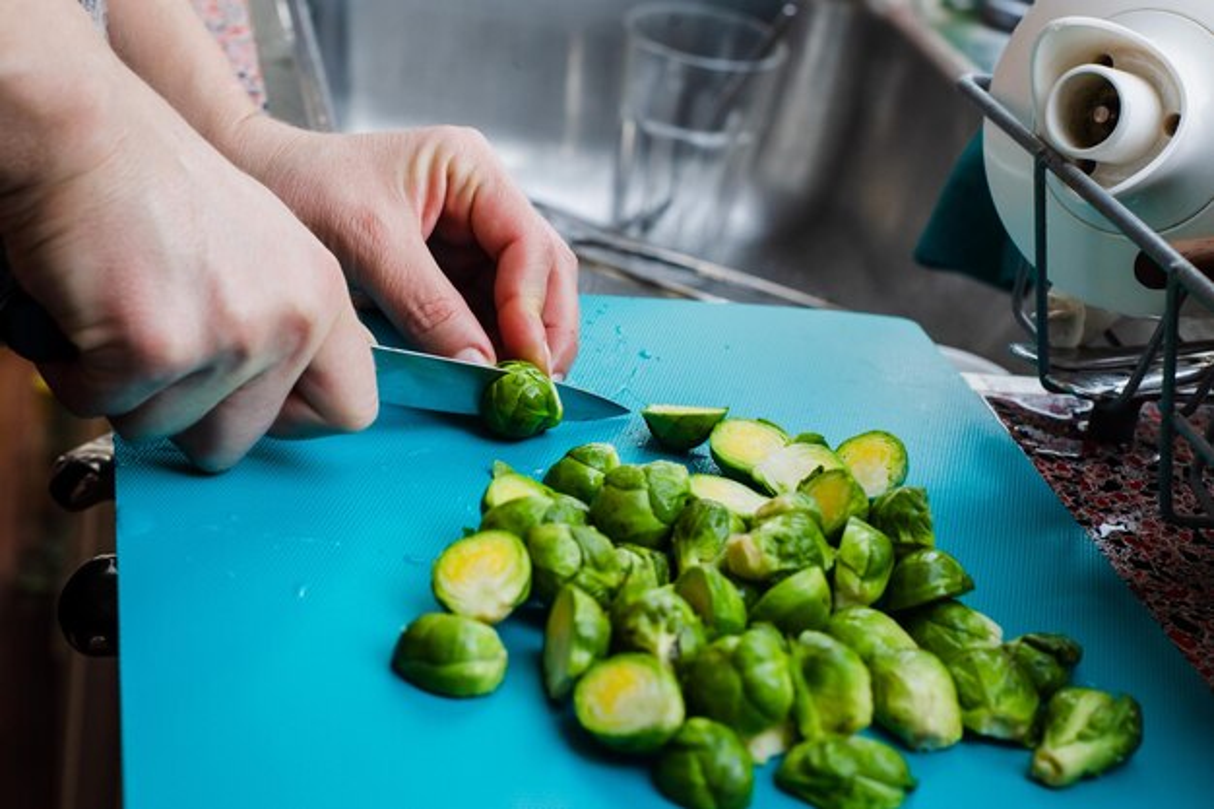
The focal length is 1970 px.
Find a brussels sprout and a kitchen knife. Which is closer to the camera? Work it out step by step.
Brussels sprout: at (743, 683), depth: about 58.2 cm
Kitchen knife: at (464, 385), depth: about 70.0 cm
Depths: 58.2 < 70.0
Answer: brussels sprout
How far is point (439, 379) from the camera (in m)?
0.697
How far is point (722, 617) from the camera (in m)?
0.610
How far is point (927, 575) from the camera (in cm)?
63.0
